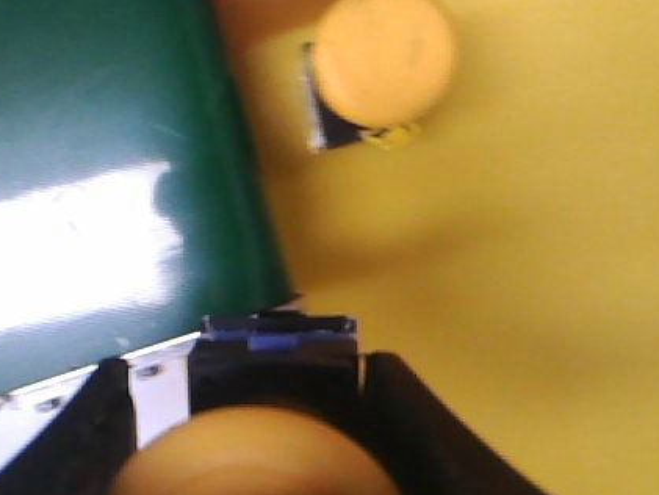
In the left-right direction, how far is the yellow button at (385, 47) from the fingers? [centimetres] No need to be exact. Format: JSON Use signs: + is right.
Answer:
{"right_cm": 3}
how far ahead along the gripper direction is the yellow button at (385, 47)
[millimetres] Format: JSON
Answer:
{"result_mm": 106}
